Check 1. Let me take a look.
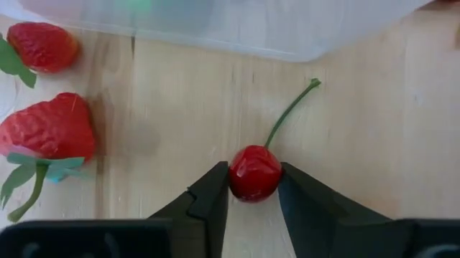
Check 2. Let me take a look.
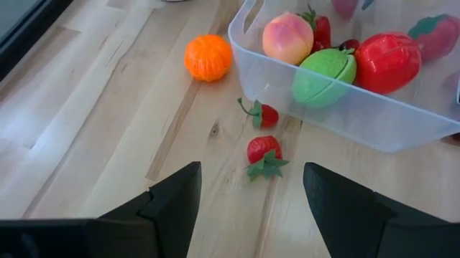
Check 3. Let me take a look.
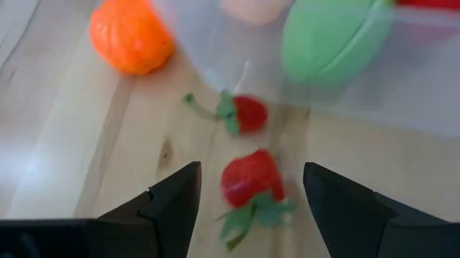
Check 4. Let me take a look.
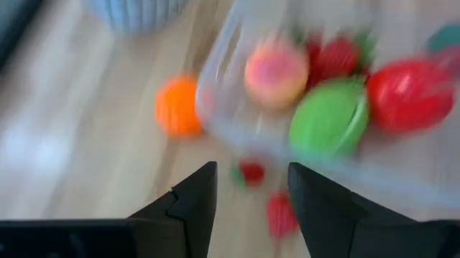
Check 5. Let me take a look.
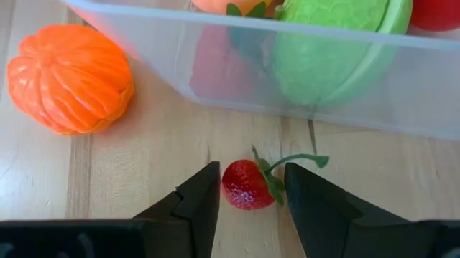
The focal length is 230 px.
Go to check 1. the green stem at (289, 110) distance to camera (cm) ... 11.2
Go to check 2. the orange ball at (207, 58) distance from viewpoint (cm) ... 24.2
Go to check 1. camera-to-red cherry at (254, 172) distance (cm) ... 8.6
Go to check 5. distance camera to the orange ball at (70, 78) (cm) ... 9.7
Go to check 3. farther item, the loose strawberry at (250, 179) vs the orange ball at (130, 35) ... orange ball
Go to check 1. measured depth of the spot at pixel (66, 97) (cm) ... 10.2
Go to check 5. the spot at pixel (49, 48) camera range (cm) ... 9.7
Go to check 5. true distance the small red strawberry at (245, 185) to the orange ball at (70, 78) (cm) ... 8.8
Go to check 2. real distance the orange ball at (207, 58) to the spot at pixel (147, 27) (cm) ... 13.0
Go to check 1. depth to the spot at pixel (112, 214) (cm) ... 11.1
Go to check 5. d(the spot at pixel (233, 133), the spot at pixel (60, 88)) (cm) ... 8.0
